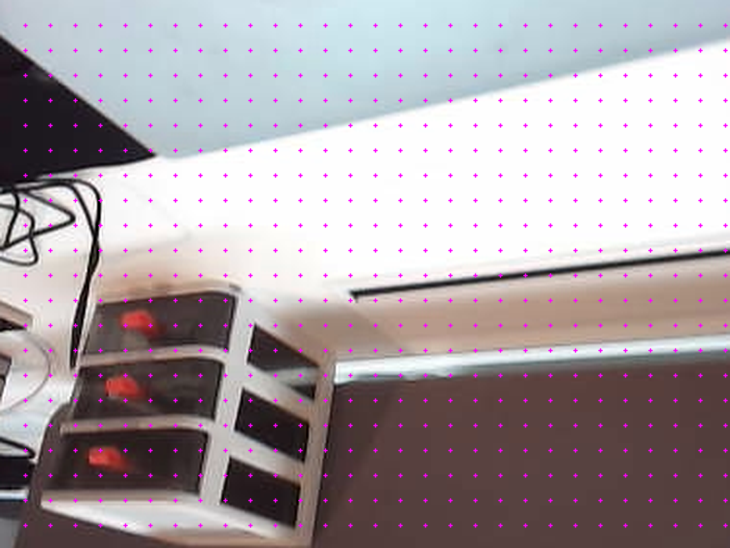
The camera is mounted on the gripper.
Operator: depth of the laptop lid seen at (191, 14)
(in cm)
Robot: about 34cm
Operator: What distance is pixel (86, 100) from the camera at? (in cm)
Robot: about 41cm
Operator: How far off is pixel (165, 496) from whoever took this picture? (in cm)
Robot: about 58cm
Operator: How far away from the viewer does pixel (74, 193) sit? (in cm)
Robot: about 54cm
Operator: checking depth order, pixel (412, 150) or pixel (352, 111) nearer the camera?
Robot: pixel (352, 111)
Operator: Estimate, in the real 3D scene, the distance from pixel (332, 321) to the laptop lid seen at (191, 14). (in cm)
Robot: about 37cm
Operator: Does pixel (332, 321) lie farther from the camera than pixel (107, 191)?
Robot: yes
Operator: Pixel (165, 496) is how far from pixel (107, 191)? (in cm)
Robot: about 20cm
